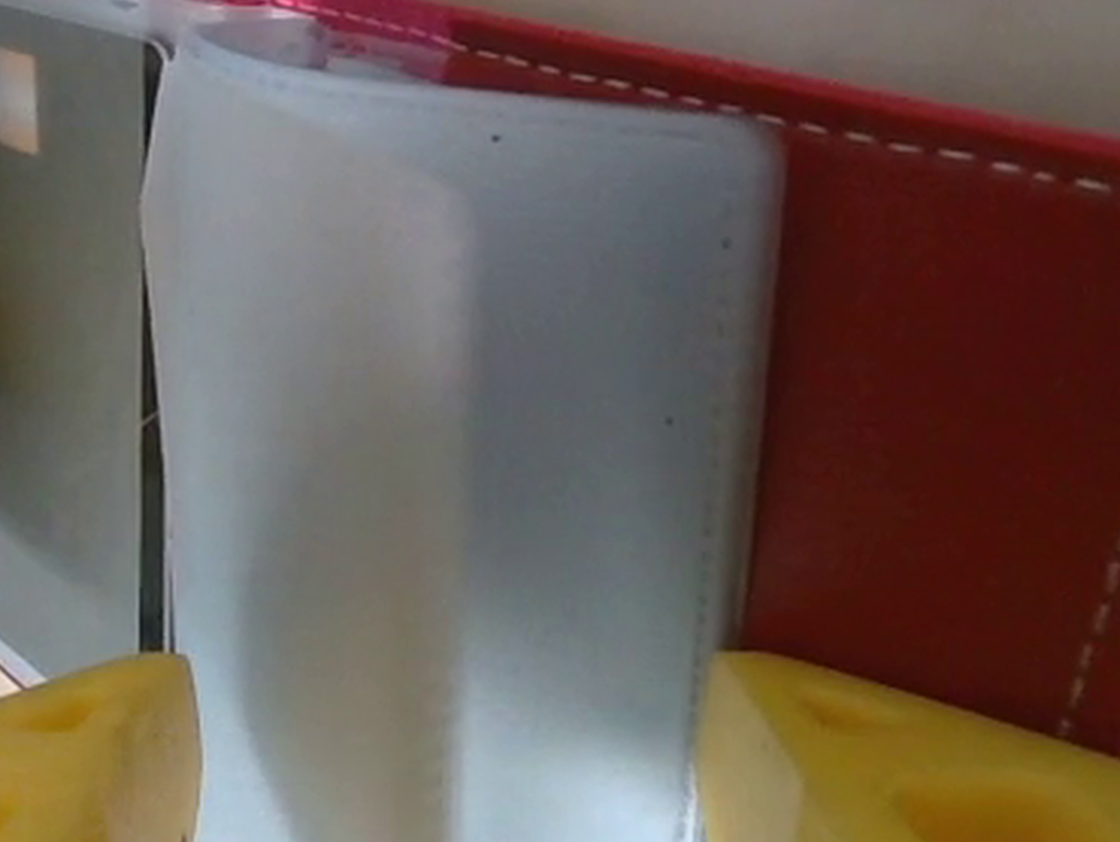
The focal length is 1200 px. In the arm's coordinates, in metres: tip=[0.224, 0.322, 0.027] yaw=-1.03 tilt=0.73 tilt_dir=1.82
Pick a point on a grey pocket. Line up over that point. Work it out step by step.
Grey pocket: at (443, 434)
Where the gripper would land: (450, 711)
Error right in the image ≈ 0.000 m
Error up in the image ≈ 0.025 m
Image right, in the arm's axes = (cos(yaw), sin(yaw)) = (cos(-1.03), sin(-1.03)) = (0.515, -0.857)
Image up, in the arm's axes = (-sin(yaw), cos(yaw)) = (0.857, 0.515)
Move = error right × image right + error up × image up = 0.000 × (0.515, -0.857) + 0.025 × (0.857, 0.515) = (0.021, 0.013) m
New position = tip + move = (0.224, 0.322) + (0.021, 0.013) = (0.245, 0.335) m
Distance to move = √(0.021² + 0.013²) = 0.025 m
Already lined up (within 0.02 m)? 0.025 ≥ 0.02, so no
